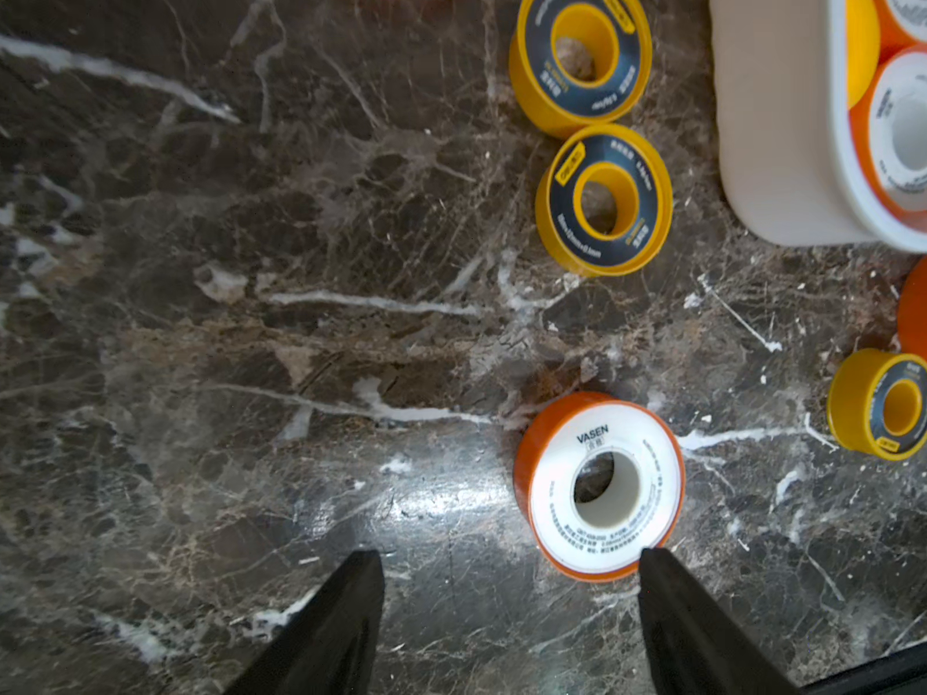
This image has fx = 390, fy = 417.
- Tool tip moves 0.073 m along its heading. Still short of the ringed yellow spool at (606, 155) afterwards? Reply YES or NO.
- YES
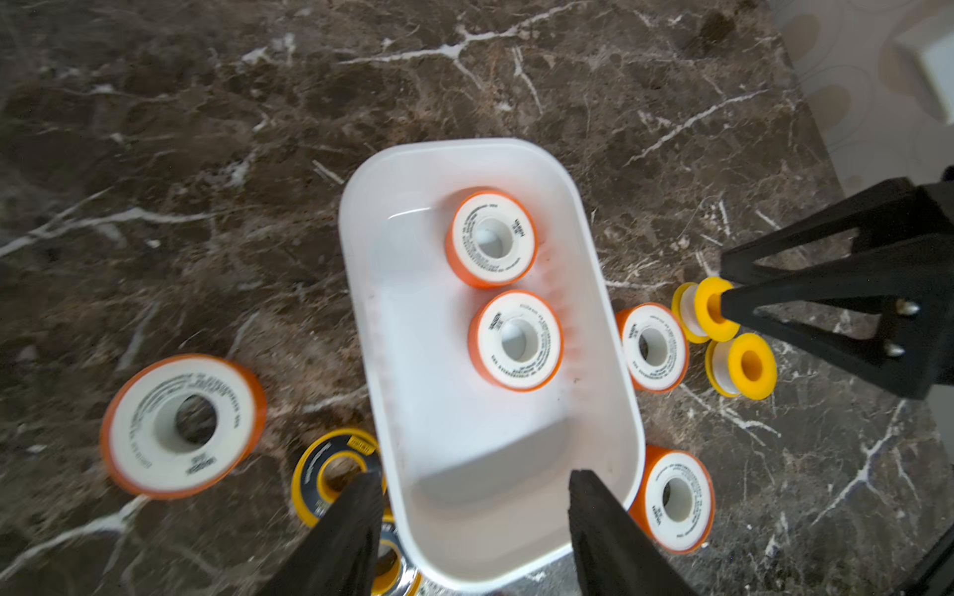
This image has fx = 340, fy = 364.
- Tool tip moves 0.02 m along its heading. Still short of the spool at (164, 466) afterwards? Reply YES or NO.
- YES
